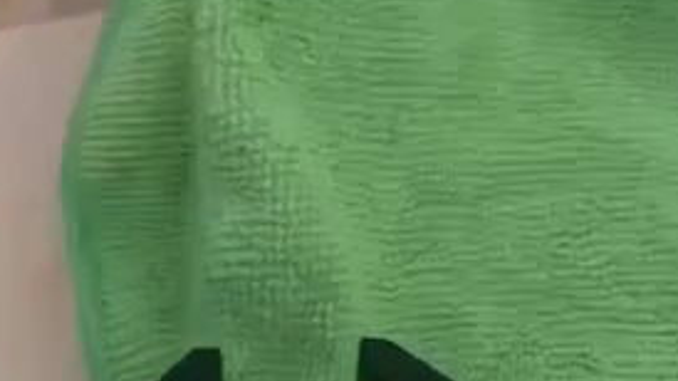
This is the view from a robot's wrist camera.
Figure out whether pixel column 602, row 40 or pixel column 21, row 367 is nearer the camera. Pixel column 21, row 367
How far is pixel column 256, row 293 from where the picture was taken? 5.0 inches
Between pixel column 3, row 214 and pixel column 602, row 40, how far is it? 5.0 inches
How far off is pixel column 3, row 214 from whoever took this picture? 6.2 inches
